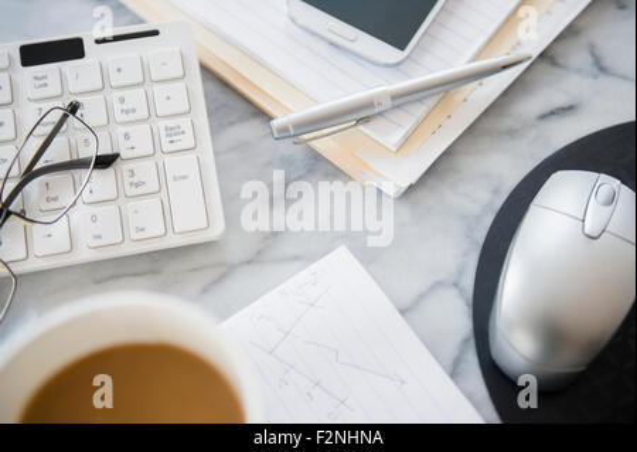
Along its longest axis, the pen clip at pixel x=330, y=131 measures 4.0 centimeters.
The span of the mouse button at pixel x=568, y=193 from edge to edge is 2.9 centimeters.
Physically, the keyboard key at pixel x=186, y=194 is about 3.4 centimeters in length.
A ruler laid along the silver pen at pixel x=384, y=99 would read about 12.5 centimeters.
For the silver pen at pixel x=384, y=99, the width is 1.0 centimeters.
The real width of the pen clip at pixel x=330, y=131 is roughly 0.4 centimeters.
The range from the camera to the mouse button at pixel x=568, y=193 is 37.4 centimeters.
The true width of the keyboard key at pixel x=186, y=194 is 1.6 centimeters.
